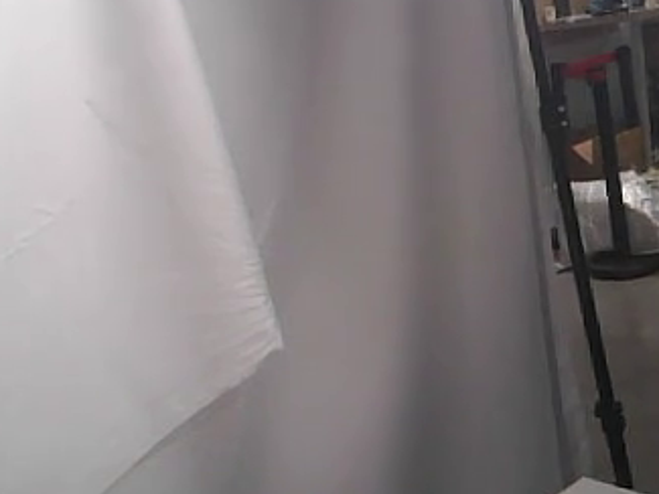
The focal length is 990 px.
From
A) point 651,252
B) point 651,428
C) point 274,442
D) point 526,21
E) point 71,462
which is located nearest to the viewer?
point 71,462

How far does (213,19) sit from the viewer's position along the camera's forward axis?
0.88 m

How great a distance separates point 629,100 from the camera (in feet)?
11.65

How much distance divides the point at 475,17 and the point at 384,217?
237 mm

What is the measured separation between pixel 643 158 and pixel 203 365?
2974mm

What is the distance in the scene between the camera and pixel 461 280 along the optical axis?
106.7 centimetres

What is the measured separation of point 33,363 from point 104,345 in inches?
2.33

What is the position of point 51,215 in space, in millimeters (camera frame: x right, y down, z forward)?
(-224, -26, 822)

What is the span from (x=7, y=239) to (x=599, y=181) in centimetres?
287.3

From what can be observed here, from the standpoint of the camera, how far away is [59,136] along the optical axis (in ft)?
2.70

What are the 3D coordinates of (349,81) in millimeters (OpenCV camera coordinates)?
(20, -161, 969)

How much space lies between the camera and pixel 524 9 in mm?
1081

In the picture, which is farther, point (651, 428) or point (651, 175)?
point (651, 175)

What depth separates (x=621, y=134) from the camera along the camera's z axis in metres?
3.55

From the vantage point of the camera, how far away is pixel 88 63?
835 mm

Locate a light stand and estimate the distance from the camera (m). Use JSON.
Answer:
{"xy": [560, 181], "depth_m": 1.155}

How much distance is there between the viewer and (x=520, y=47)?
1084mm

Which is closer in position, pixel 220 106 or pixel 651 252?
pixel 220 106
